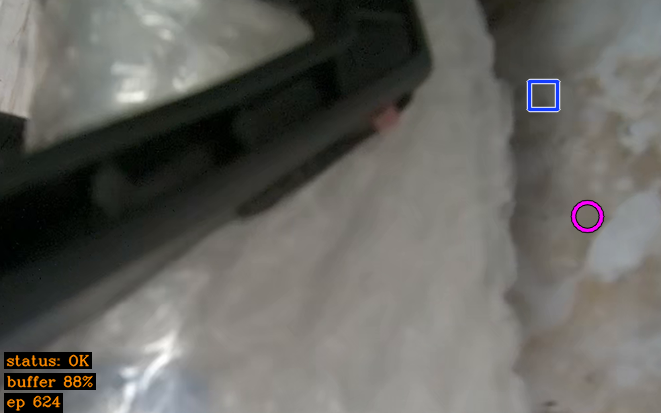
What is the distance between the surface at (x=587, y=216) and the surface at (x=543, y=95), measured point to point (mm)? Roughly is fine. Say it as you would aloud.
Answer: Twenty-two millimetres.
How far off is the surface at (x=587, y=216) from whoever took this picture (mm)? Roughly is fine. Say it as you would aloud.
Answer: Eighty-three millimetres.
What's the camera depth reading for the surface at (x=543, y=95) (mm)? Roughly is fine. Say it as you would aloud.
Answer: Ninety-two millimetres.
